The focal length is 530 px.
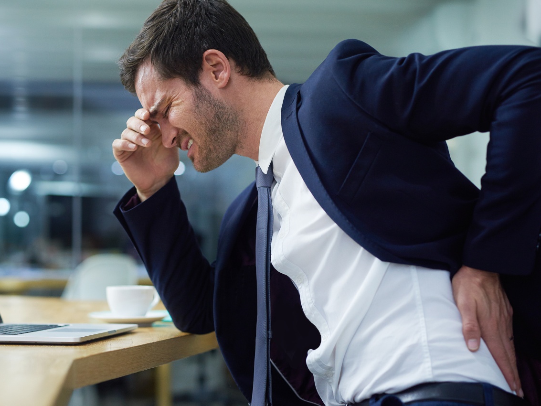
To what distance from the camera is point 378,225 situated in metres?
0.80

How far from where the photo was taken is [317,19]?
4.21m

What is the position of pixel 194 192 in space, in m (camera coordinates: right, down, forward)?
(-0.72, -0.10, 4.91)

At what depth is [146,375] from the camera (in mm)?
3408

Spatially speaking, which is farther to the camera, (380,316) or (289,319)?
(289,319)

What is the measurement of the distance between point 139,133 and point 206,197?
12.5 ft

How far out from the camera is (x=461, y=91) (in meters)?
0.76

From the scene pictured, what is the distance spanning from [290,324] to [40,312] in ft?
2.50

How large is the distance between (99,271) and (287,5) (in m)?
2.46

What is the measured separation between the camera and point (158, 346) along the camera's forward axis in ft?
2.94

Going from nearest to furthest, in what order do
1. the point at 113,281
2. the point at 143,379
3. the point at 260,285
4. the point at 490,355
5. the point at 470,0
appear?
the point at 490,355 < the point at 260,285 < the point at 113,281 < the point at 143,379 < the point at 470,0

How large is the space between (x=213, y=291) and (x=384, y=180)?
0.49 metres

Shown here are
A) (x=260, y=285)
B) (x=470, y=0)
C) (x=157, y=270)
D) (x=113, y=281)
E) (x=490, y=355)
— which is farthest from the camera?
(x=470, y=0)

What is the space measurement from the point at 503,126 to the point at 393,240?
22cm

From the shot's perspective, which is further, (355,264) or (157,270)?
(157,270)

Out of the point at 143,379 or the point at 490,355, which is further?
the point at 143,379

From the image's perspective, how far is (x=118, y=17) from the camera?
4216mm

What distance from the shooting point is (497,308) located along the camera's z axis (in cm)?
77

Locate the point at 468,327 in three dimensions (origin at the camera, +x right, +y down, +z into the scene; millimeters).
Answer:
(274, 172, 746)

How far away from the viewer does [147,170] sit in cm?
115

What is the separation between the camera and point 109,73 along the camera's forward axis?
4800 millimetres

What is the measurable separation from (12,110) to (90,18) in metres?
1.32

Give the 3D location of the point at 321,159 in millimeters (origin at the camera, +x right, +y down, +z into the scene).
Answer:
(80, -68, 840)
